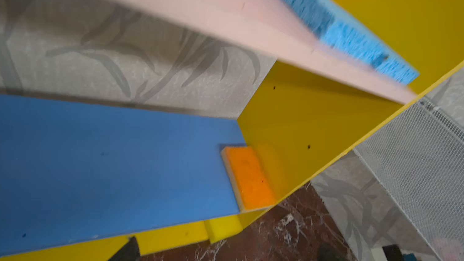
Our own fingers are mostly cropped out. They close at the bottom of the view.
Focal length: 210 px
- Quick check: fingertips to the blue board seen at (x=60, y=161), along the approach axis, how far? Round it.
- ~17 cm.
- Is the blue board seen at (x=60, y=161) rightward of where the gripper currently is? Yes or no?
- No.
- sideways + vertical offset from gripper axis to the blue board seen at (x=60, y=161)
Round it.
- 21 cm to the left and 6 cm down.
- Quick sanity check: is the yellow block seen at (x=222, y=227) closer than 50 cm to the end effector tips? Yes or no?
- Yes.
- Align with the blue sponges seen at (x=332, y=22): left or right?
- Right.
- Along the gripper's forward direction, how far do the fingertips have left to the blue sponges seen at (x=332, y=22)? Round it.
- ~9 cm.
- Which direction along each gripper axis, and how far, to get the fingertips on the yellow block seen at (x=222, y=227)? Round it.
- 1 cm to the left, 26 cm down and 25 cm forward.
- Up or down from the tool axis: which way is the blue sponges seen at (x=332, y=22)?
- Up.
